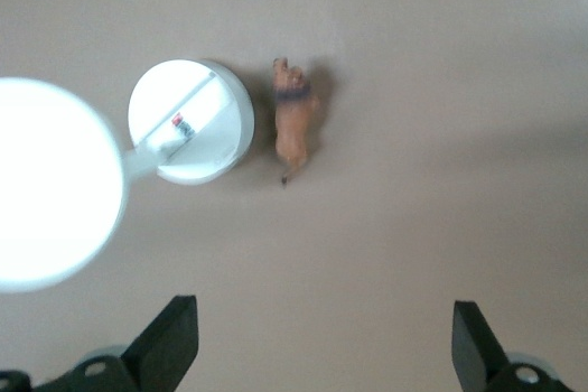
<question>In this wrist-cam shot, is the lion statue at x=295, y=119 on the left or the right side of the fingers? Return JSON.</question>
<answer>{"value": "left"}</answer>
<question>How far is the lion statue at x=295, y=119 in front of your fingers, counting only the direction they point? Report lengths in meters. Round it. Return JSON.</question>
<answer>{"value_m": 0.23}</answer>
